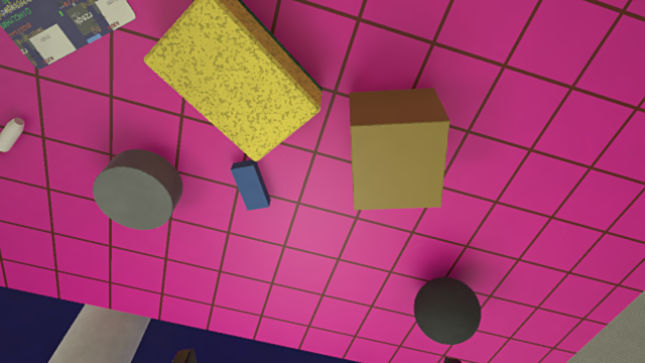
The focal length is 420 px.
Query: What distance is the plug seen at 10,133 from the camera at (mm)?
Result: 305 mm
Query: What distance is the block seen at 398,148 from the camera at (mm)?
Result: 252 mm
Query: What distance is point 483,324 from the camera at (mm)?
Result: 419 mm
Query: What distance is the sponge seen at 236,75 from the camera at (mm)?
Result: 248 mm
